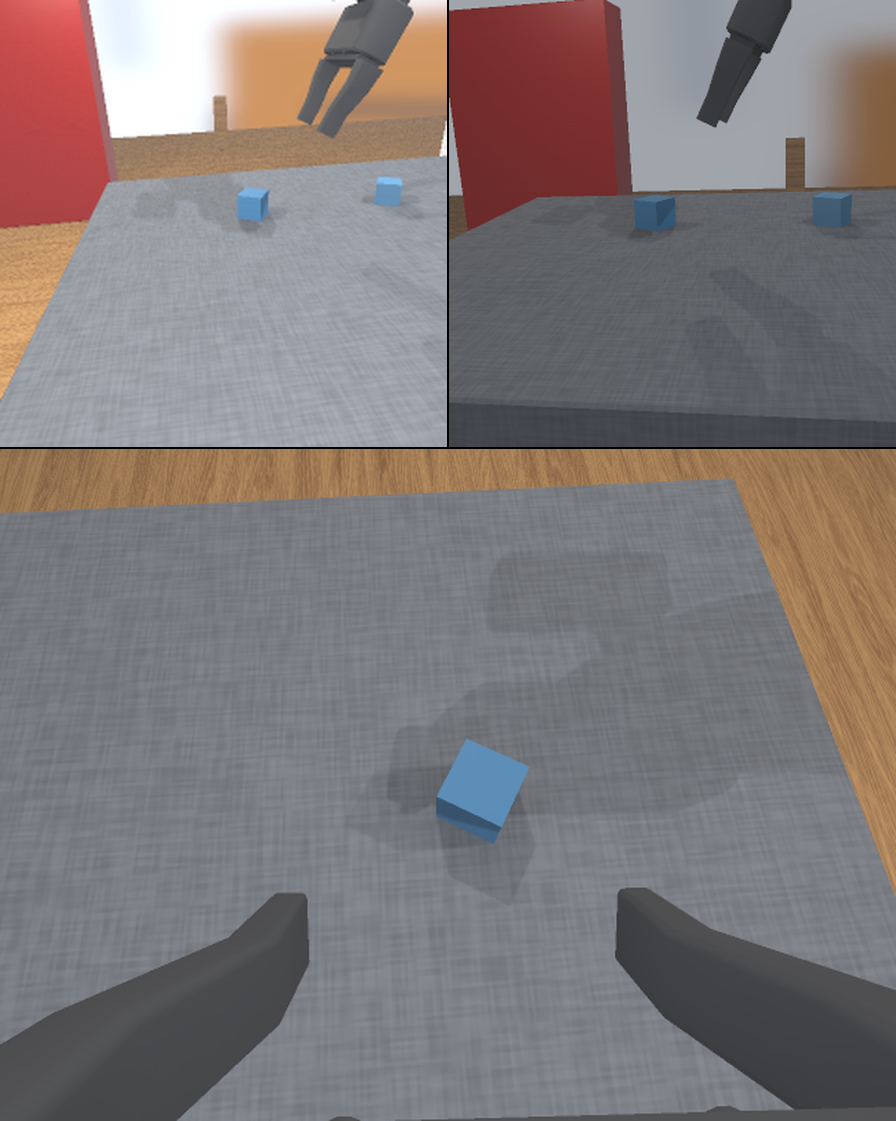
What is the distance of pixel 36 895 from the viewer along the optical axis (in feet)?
0.77

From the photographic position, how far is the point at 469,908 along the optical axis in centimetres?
23.9

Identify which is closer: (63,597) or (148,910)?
(148,910)

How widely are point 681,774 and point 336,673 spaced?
0.20 m

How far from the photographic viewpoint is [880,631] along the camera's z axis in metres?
1.22

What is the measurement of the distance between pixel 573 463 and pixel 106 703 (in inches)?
59.53

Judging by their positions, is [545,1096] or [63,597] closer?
[545,1096]

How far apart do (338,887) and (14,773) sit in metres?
0.18

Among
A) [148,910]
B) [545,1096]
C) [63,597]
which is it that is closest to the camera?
[545,1096]

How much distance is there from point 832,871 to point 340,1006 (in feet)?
0.80

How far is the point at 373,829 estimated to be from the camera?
0.25 m

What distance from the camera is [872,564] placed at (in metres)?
1.29

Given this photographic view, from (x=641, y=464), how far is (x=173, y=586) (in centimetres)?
152.0

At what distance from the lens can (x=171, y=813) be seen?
9.89 inches

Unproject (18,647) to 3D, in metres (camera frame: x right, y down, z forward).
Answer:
(-0.247, -0.079, 0.282)

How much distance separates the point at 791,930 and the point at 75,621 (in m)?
0.42

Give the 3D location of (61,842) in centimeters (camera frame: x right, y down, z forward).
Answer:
(-19.1, 2.9, 24.5)

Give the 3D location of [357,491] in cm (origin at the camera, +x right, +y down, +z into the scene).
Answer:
(-24.6, -79.6, 134.2)

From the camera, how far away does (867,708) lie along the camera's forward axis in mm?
1150

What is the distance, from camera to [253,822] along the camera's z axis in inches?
9.88

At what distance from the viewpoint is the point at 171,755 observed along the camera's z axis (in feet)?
0.86

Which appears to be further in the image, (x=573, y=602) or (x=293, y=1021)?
(x=573, y=602)

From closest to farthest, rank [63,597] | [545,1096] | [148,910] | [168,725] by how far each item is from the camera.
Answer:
[545,1096]
[148,910]
[168,725]
[63,597]
